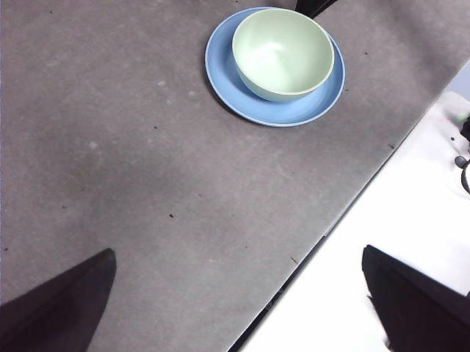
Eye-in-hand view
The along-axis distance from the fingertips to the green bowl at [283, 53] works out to 43 centimetres.
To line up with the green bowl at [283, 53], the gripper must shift right.
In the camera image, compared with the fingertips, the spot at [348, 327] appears lower.
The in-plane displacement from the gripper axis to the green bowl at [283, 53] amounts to 6 centimetres right and 7 centimetres up.
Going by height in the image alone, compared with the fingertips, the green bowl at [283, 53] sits higher.
